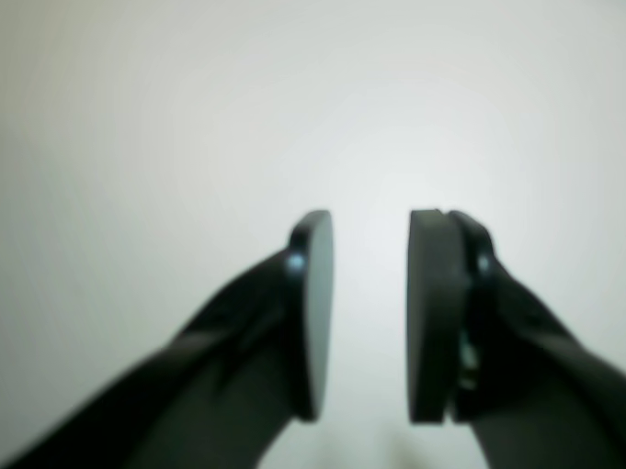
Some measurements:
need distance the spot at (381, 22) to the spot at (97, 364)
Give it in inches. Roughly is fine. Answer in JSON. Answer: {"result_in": 9}
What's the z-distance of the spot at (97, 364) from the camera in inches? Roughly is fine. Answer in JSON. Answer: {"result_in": 9}
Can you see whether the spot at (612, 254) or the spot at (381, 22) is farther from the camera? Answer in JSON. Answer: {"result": "spot at (381, 22)"}
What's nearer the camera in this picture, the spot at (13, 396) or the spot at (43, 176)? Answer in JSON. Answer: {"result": "spot at (13, 396)"}
